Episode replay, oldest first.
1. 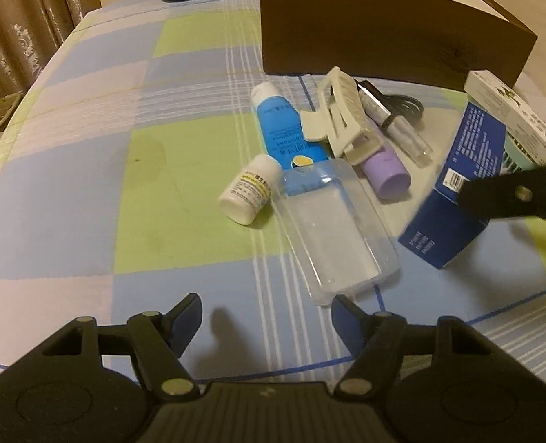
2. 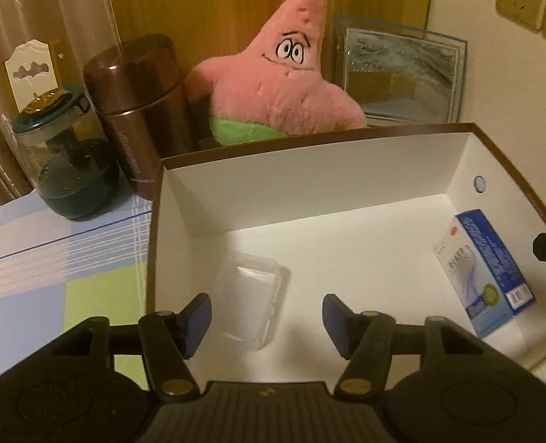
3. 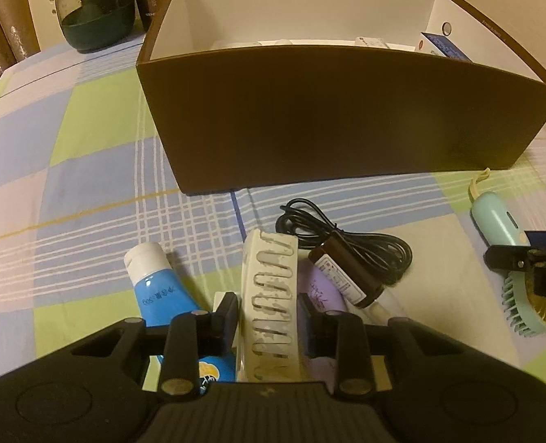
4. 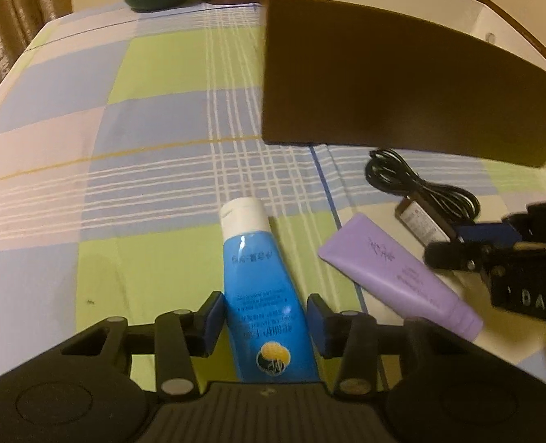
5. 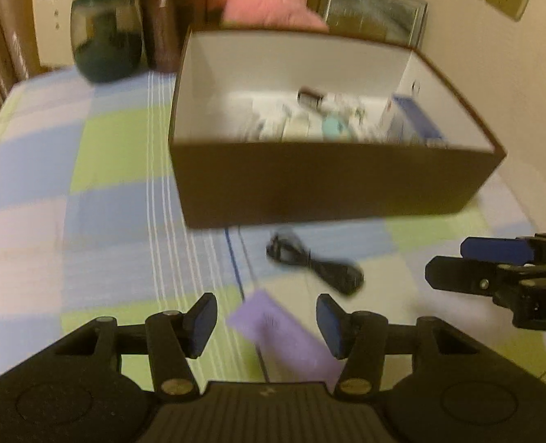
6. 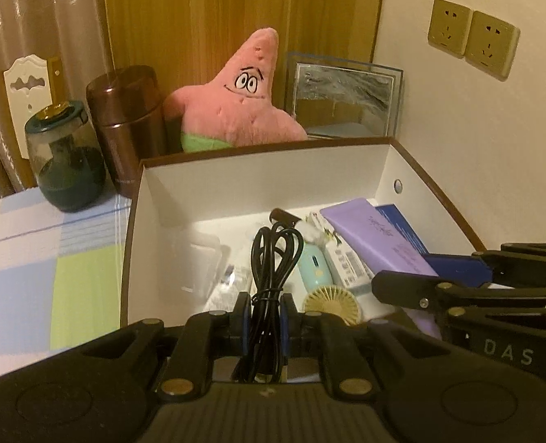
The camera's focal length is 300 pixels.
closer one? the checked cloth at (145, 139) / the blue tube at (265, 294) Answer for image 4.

The blue tube is closest.

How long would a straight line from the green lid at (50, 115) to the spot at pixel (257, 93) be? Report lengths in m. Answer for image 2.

0.241 m

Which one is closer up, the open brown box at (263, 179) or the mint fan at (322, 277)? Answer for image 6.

The mint fan is the nearer one.

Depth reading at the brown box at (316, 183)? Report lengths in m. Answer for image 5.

I'd say 0.262 m.

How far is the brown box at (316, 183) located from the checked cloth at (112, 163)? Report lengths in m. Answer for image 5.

Roughly 0.252 m.

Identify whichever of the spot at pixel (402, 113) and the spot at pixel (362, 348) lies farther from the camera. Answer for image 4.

The spot at pixel (402, 113) is further.

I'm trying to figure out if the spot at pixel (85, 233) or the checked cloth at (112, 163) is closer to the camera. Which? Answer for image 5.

It's the spot at pixel (85, 233).

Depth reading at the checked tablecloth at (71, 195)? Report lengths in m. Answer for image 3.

I'd estimate 0.230 m.

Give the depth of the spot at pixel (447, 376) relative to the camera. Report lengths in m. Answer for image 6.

Somewhere near 0.056 m.

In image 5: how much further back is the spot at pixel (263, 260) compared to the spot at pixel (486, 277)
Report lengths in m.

Around 0.157 m deeper.

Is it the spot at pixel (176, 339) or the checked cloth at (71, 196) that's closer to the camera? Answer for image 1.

The spot at pixel (176, 339) sits closer.

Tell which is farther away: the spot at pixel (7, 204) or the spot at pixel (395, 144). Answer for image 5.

My answer is the spot at pixel (7, 204).

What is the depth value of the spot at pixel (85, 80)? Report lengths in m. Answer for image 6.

Roughly 1.032 m.

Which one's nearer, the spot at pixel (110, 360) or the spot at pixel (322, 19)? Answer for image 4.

The closer one is the spot at pixel (110, 360).

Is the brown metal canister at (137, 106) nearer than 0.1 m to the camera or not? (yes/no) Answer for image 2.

No.

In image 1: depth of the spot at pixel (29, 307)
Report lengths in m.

Its depth is about 0.175 m.

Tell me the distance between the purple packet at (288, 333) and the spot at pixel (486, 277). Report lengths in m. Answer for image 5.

The distance is about 0.170 m.

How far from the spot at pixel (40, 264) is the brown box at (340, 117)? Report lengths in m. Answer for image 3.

0.253 m or so.

